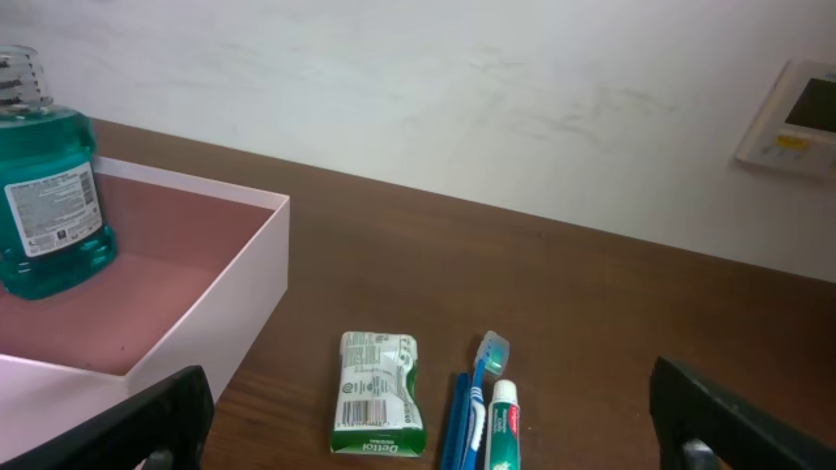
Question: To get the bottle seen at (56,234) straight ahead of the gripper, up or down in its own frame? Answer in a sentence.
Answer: It's down.

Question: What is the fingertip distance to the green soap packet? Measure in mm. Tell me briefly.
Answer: Something like 167 mm.

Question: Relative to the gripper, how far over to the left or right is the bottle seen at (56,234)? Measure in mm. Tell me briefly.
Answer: 265 mm to the left, more or less.

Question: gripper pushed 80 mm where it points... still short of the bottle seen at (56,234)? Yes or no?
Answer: yes

